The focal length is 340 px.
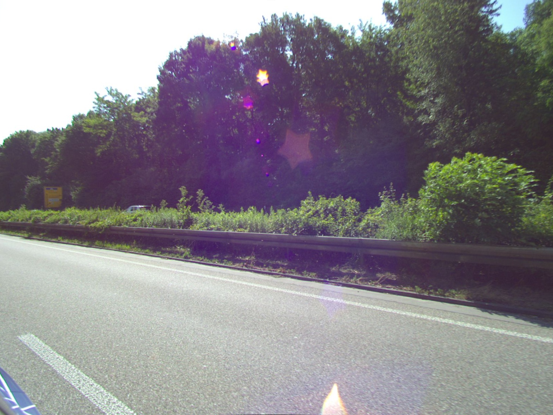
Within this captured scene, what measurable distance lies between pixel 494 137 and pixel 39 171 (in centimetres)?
8952

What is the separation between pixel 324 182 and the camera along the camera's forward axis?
27814mm

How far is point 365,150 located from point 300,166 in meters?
5.72

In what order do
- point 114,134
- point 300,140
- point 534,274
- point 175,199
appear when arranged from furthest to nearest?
point 114,134 → point 175,199 → point 300,140 → point 534,274

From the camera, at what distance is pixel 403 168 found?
23662 millimetres

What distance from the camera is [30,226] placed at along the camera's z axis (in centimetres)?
2138

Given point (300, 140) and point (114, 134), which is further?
point (114, 134)

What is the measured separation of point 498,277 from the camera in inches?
233

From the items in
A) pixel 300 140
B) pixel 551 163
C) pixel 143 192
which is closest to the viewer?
pixel 551 163

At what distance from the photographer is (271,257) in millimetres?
9075

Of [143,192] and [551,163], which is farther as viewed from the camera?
[143,192]

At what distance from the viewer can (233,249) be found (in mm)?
9558

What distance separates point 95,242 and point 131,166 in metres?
43.6

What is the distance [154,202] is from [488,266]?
4278 centimetres

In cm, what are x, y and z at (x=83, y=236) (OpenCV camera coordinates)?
(-957, 139, 1697)

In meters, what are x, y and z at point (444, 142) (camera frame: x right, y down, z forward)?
(9.97, -3.76, 20.50)

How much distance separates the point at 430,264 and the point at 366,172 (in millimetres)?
19949

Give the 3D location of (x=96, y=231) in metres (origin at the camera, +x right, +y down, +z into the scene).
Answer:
(-7.71, 0.99, 14.74)

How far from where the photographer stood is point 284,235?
8.34m

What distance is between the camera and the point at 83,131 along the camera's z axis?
53.8 meters

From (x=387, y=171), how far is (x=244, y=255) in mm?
17716

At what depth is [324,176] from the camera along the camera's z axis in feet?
91.4

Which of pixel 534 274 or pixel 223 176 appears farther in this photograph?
pixel 223 176
